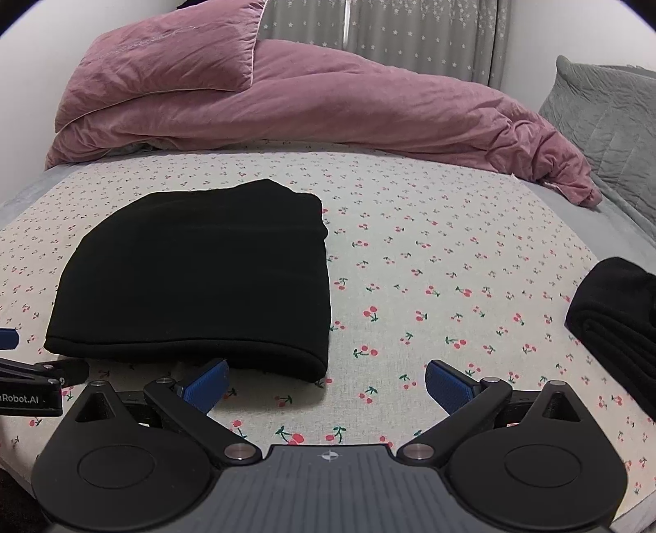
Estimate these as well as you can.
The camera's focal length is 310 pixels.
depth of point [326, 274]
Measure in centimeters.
25.8 centimetres
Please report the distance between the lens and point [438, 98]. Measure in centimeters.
60.7 centimetres
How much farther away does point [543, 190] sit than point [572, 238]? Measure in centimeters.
19.0 centimetres
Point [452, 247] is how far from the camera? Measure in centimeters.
35.5 centimetres
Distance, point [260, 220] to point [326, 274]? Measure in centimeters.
10.9 centimetres
